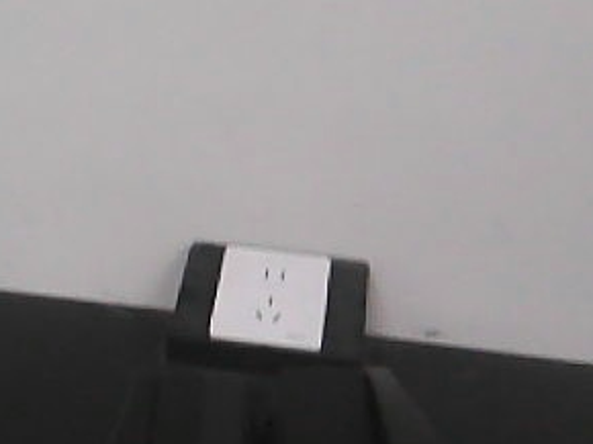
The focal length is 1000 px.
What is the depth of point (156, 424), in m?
0.102
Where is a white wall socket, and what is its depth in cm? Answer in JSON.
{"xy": [270, 297], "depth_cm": 77.5}
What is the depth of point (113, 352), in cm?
77.9
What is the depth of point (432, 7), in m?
0.741
